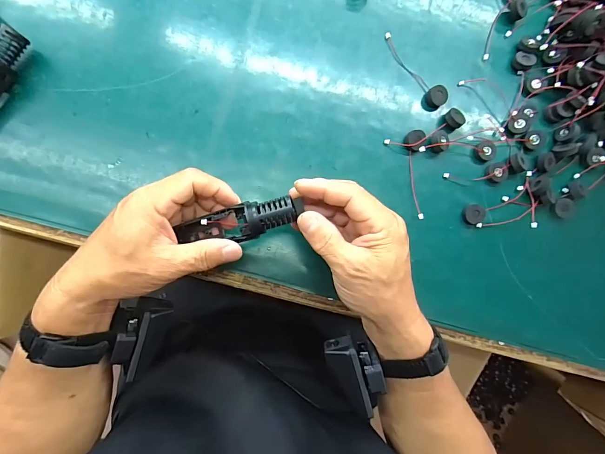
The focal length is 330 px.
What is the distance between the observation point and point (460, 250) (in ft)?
1.13

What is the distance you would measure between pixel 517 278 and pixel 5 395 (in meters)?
0.47

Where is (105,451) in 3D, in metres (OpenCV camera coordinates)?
(-0.154, 0.175, 0.254)

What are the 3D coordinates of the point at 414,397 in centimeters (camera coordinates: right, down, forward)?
(9.8, 14.9, 28.5)

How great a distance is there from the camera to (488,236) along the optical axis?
34.7 centimetres

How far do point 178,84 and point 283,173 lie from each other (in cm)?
13.7

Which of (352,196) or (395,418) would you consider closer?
(352,196)

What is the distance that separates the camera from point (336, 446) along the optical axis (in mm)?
288

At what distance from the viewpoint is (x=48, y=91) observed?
1.036 ft

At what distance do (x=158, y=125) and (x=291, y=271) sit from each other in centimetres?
19.5

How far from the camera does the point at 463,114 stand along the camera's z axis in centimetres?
34.7

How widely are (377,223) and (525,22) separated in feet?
1.01

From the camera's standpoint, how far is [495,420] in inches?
44.87

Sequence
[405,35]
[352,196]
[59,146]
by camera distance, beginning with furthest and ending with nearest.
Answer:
[405,35]
[59,146]
[352,196]

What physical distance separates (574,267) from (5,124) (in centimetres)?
59.9

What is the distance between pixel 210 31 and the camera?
0.33m

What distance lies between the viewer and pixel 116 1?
12.71 inches

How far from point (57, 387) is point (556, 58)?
56.1cm

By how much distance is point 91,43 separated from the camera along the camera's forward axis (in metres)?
0.32

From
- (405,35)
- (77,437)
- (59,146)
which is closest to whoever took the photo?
(77,437)

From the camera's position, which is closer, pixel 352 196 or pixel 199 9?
pixel 352 196

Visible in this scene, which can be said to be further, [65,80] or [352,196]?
[65,80]

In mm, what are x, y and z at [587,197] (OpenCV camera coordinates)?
(306, -32, 349)
